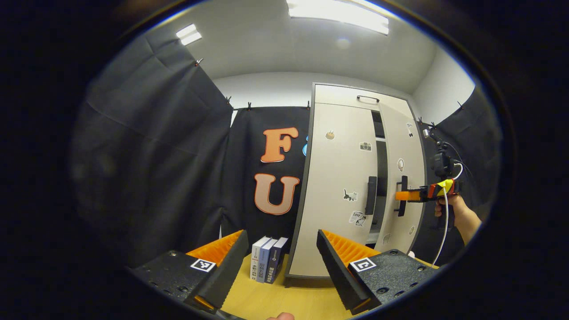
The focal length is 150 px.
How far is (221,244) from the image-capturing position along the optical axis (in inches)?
3.85

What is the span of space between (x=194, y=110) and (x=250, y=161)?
60.4 cm

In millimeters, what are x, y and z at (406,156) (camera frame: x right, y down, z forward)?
(474, -25, 398)

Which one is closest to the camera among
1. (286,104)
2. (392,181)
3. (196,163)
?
(392,181)

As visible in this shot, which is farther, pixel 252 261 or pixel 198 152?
pixel 198 152

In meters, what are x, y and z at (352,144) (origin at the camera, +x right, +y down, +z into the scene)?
(0.256, -0.077, 0.481)

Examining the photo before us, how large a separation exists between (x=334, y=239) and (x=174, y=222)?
2.659ft

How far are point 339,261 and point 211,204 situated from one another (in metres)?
1.002

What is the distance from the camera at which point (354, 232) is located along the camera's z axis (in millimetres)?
395

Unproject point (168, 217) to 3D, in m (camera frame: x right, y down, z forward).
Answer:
(-0.591, 0.321, 0.496)

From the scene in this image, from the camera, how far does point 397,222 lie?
35.5cm

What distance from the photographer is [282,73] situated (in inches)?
76.55

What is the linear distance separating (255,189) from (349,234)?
77.2 centimetres

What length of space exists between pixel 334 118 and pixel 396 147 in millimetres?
285

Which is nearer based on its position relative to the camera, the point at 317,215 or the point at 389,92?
the point at 317,215

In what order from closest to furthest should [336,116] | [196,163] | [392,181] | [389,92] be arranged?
[392,181] → [336,116] → [196,163] → [389,92]

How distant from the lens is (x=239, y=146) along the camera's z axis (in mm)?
1105

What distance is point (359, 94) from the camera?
543mm

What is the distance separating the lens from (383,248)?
0.334 metres

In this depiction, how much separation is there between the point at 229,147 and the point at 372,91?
3.536 feet

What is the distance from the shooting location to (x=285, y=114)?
113.0 centimetres

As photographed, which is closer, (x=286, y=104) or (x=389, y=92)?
(x=286, y=104)

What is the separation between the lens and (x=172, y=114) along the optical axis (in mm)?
513
